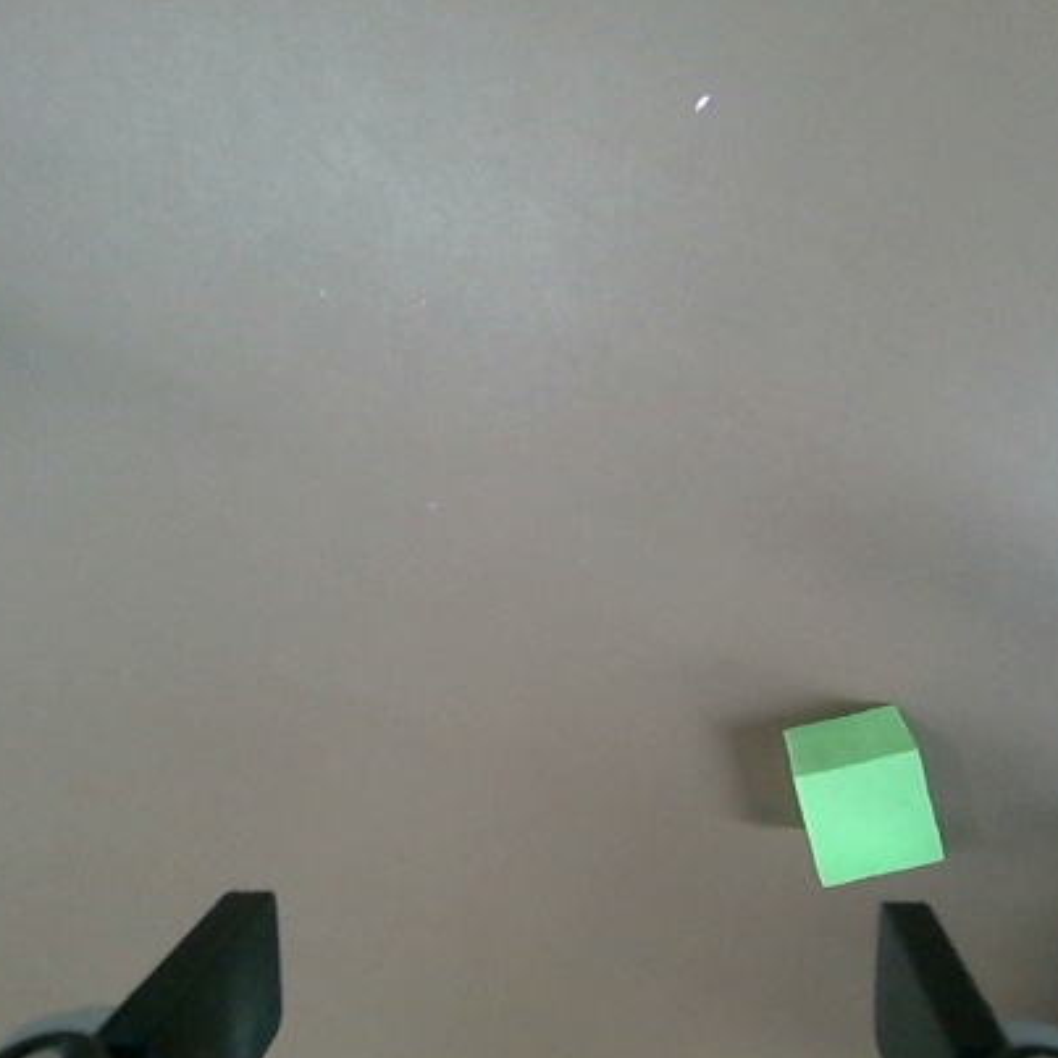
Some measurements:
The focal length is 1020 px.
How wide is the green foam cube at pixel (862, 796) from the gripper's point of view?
about 2.4 inches
